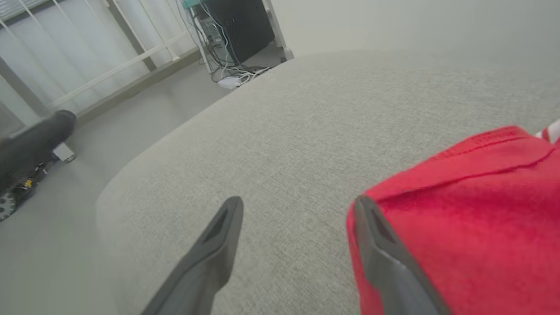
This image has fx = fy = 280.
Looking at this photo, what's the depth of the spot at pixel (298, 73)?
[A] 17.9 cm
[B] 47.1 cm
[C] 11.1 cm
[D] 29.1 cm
B

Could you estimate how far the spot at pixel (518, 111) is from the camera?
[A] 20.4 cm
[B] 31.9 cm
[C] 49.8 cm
A

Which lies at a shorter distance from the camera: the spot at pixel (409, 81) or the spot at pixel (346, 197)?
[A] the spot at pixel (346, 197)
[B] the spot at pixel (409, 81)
A

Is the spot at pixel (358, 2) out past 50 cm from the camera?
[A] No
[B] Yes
B

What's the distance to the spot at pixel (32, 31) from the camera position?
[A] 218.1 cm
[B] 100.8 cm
A

